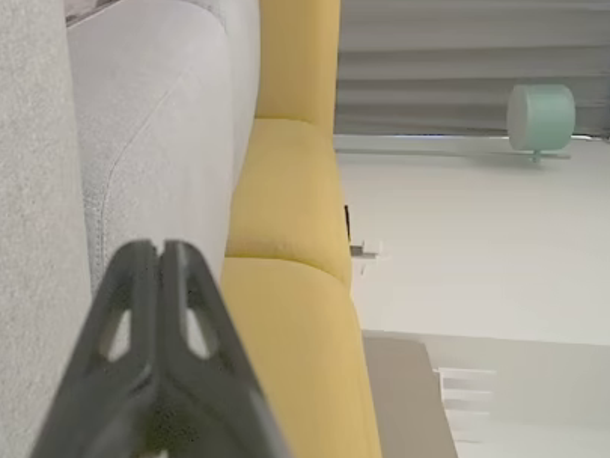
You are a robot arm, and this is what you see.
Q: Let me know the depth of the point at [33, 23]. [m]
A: 0.29 metres
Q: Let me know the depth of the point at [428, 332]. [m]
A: 2.11 metres
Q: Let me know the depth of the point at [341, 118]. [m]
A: 3.75 metres
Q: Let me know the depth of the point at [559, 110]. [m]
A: 3.30 metres
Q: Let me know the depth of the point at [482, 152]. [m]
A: 3.64 metres
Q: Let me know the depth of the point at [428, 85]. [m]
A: 3.71 metres
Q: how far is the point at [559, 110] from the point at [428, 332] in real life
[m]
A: 1.58 metres
